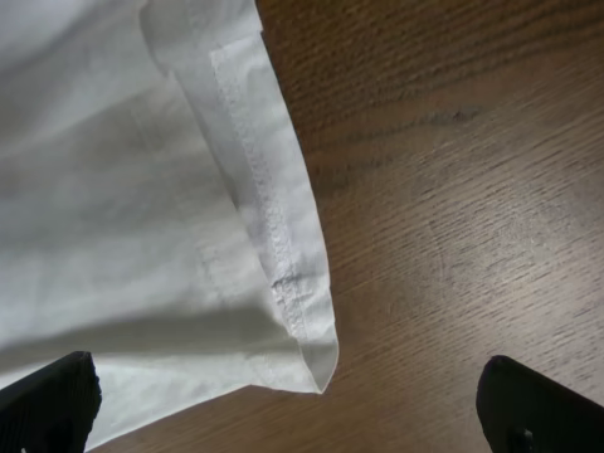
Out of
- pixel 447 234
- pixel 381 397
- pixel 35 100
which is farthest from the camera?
pixel 381 397

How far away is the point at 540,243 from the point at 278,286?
0.109m

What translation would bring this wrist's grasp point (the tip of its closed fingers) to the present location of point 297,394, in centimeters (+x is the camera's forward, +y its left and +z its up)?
(8.8, -0.1, -4.1)

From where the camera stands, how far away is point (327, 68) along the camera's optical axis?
143mm

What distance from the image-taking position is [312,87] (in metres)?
0.145

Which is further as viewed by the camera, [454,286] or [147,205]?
[454,286]

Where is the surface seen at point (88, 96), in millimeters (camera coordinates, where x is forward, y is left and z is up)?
(139, 74, 45)

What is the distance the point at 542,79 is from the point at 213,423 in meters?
0.195

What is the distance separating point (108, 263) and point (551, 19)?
0.186 metres

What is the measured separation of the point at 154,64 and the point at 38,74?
40mm

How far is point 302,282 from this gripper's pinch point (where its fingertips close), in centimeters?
7.3

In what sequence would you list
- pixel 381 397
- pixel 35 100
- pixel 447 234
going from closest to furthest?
pixel 35 100
pixel 447 234
pixel 381 397

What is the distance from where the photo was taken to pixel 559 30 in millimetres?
146

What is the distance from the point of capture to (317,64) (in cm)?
14.3

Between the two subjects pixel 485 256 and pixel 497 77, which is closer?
pixel 497 77

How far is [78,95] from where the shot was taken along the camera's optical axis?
5.45 inches

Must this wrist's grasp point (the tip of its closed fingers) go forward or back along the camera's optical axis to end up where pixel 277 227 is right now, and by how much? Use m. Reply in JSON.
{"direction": "forward", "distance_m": 0.064}

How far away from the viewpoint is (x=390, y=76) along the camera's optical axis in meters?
0.146

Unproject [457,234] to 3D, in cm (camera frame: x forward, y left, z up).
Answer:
(16.7, -6.3, -0.3)

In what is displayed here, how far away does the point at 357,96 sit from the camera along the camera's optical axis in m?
0.147

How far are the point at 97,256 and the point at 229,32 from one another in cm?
9.7

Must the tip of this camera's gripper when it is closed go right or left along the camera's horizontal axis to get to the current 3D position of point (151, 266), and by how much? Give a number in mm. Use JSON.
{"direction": "left", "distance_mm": 56}

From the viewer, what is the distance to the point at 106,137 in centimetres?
14.4

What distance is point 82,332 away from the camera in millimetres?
165

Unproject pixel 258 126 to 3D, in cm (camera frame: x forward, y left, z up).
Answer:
(14.7, 1.6, 3.6)

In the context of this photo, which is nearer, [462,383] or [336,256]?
[336,256]

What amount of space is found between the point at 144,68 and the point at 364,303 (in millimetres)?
123
